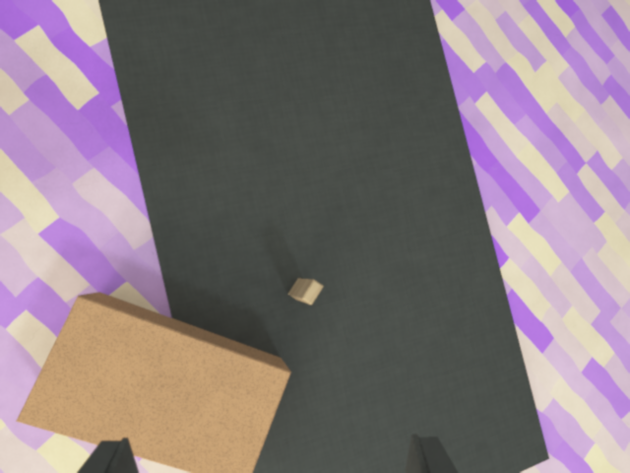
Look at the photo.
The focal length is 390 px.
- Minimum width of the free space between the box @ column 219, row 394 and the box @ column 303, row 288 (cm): 4.1
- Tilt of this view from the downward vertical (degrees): 15
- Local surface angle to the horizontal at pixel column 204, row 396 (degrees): 0
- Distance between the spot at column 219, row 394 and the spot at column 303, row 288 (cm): 7.8
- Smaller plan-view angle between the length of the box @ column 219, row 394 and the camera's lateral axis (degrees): 22
